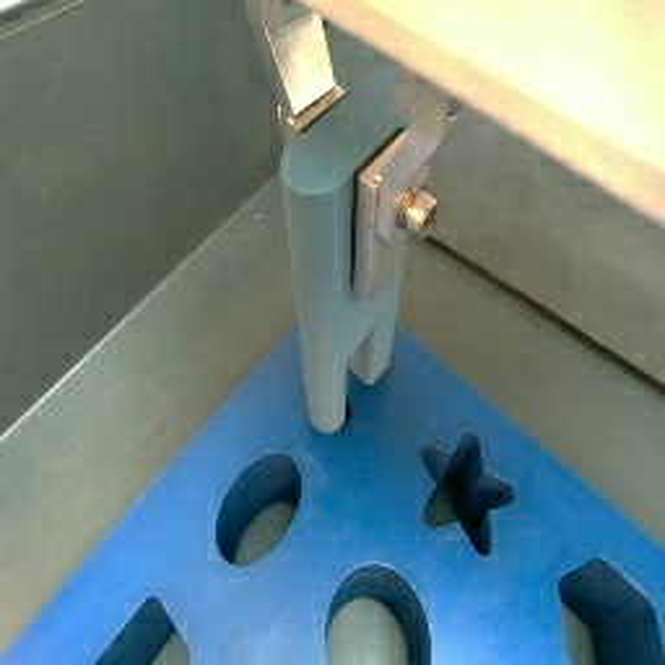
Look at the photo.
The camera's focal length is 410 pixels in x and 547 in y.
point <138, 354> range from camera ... 11.4 inches
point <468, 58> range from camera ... 2.8 inches
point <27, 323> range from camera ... 10.2 inches
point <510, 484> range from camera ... 7.7 inches
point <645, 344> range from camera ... 11.0 inches
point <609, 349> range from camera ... 11.4 inches
